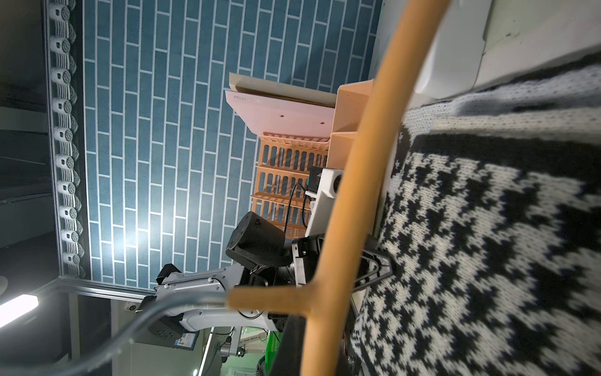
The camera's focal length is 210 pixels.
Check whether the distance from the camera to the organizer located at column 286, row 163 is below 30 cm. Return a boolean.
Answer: False
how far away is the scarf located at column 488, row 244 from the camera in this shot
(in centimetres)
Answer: 13.1 cm.
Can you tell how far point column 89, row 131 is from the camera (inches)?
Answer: 25.5 in.
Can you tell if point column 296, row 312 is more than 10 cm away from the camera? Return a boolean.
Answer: False
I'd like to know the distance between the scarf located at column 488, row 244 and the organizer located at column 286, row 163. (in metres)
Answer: 0.569 m.
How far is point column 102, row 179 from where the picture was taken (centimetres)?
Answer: 67.4 cm.
